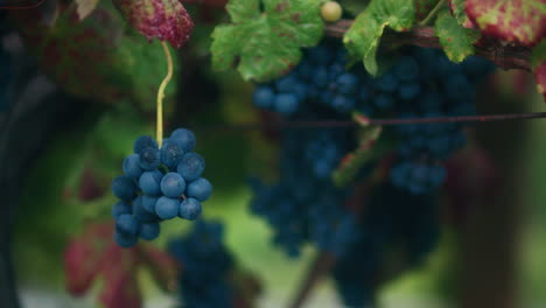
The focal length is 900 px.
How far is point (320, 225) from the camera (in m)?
0.854
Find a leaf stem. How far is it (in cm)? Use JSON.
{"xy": [162, 93], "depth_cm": 58.9}
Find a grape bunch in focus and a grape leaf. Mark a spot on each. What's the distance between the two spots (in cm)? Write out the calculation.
Grape bunch in focus: at (159, 187), depth ≈ 54.9 cm
Grape leaf: at (357, 154), depth ≈ 67.1 cm
Offset in the image plane ≈ 13.4 cm
Depth offset = 67.1 − 54.9 = 12.2 cm
Total distance = √(offset in the image plane² + depth offset²) = √(13.4² + 12.2²) = 18.1 cm
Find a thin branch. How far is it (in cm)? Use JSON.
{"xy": [431, 41], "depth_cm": 58.4}
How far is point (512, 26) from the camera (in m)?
0.514
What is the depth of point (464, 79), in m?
0.657
